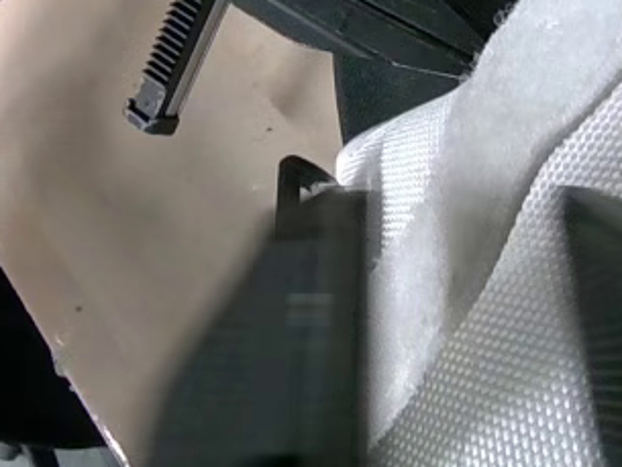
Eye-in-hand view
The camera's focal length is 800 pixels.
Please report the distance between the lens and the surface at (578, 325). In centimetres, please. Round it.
8 cm.
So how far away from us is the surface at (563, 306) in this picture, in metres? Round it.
It's 0.09 m away.
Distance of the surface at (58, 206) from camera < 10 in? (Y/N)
N.
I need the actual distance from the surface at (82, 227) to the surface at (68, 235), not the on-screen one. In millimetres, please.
Around 10 mm, point to point.
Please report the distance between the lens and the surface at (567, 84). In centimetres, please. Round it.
That's 9 cm.
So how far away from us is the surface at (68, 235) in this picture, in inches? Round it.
Somewhere near 13 in.
